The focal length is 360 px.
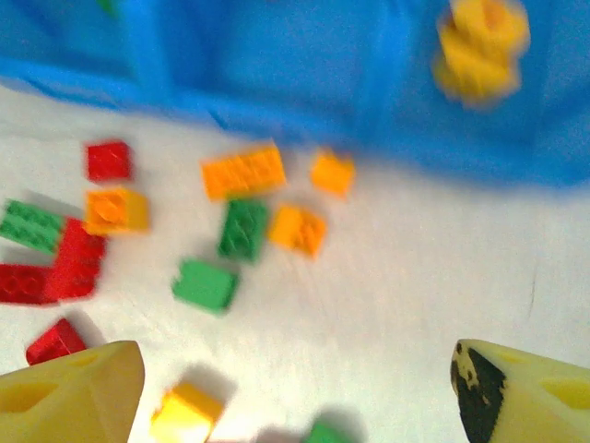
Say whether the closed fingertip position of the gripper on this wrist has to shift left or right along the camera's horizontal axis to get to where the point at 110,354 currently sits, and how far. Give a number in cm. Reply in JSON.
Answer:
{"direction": "left", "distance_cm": 4.2}

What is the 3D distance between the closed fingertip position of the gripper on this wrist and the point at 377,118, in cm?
18.3

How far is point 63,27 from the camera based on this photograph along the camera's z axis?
1.106ft

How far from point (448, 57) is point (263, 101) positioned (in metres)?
0.151

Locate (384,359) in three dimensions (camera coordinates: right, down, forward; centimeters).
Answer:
(7.4, 10.7, 28.3)

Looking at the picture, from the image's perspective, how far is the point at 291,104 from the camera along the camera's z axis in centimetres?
31.3

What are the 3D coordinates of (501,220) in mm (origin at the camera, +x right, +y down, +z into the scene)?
(170, -2, 292)

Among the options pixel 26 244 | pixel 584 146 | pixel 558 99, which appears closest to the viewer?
pixel 584 146

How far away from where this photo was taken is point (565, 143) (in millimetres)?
240

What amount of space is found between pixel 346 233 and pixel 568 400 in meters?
0.230

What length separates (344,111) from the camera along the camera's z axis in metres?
0.310

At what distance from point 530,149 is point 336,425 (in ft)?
0.876

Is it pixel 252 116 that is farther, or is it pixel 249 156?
pixel 249 156

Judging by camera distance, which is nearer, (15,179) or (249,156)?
(249,156)

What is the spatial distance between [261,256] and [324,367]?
0.102 metres

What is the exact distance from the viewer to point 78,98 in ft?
0.977

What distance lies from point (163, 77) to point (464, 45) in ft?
0.731

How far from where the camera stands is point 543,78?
28.9 centimetres

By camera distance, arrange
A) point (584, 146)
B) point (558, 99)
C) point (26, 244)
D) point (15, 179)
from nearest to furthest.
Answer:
point (584, 146), point (558, 99), point (26, 244), point (15, 179)

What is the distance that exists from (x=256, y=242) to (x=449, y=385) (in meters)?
0.185

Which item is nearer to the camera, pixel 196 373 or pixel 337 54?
pixel 196 373

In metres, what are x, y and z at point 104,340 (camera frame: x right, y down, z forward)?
(-0.155, 0.098, 0.299)

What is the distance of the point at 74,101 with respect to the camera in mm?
311

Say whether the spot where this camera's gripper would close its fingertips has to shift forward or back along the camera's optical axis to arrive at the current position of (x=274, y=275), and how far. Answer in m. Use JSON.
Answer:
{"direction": "forward", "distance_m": 0.205}

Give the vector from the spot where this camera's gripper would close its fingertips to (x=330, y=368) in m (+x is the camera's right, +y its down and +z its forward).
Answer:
(0.030, 0.080, 0.192)

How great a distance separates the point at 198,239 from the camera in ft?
1.003

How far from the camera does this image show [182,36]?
0.267m
